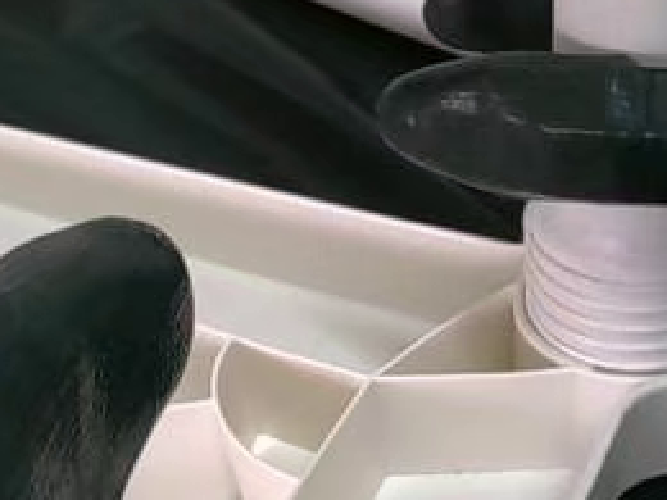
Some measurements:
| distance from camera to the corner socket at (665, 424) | 0.230 meters |
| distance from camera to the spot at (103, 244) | 0.092 meters |
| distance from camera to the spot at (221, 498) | 0.243 meters |
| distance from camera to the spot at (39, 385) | 0.072 meters |
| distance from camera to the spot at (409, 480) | 0.243 meters |
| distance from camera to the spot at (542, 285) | 0.232 meters |
